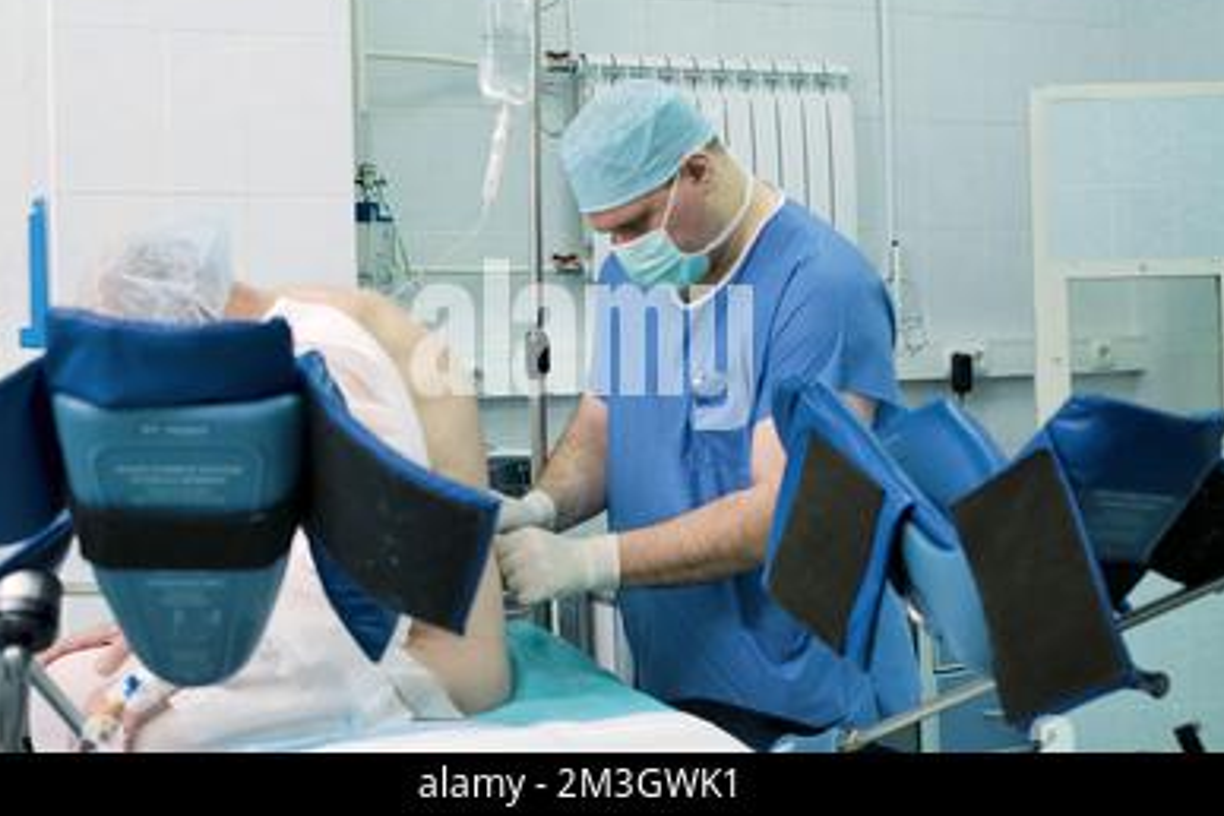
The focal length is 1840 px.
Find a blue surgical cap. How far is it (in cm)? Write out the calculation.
Position in the image: (630, 143)
Edge pixels: (570, 178), (691, 102)
Span in pixels = √((691 − 570)² + (178 − 102)²) = 143 px
Physical span ≈ 21.9 cm
Distance = focal length × physical span / span in pixels = 1840 × 21.9 / 143 = 281.8 cm
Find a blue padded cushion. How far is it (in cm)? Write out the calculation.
Position in the image: (188, 482)
Edge pixels: (175, 409), (204, 681)
Span in pixels = √((204 − 175)² + (681 − 409)²) = 274 px
Physical span ≈ 26.9 cm
Distance = focal length × physical span / span in pixels = 1840 × 26.9 / 274 = 180.6 cm
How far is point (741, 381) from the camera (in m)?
2.77
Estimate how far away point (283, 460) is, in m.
1.82
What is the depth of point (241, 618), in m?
1.86
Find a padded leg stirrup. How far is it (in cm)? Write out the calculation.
Position in the image: (1038, 593)
Edge pixels: (1010, 469), (1067, 706)
Span in pixels = √((1067 − 1010)² + (706 − 469)²) = 244 px
Physical span ≈ 24.3 cm
Distance = focal length × physical span / span in pixels = 1840 × 24.3 / 244 = 183.2 cm
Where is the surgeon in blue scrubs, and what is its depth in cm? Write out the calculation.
Position in the image: (703, 425)
Edge pixels: (672, 90), (748, 741)
Span in pixels = √((748 − 672)² + (741 − 90)²) = 655 px
Physical span ≈ 100.5 cm
Distance = focal length × physical span / span in pixels = 1840 × 100.5 / 655 = 282.3 cm
